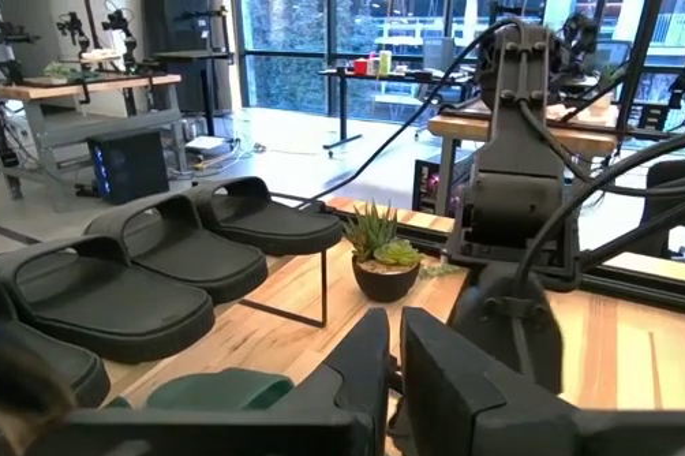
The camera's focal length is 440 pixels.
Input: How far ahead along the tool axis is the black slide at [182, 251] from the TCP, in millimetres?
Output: about 294 mm
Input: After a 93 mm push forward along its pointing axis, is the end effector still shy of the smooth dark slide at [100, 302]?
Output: yes
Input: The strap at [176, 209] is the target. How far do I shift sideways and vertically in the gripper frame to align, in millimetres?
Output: left: 203 mm; down: 64 mm
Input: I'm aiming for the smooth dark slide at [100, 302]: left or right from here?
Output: left
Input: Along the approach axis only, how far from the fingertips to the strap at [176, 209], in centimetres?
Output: about 35.8 cm
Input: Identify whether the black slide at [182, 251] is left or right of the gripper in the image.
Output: left
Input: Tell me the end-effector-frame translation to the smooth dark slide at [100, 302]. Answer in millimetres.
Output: left: 206 mm; down: 97 mm; forward: 204 mm
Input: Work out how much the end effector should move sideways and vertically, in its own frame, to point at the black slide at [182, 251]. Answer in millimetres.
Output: left: 176 mm; down: 89 mm
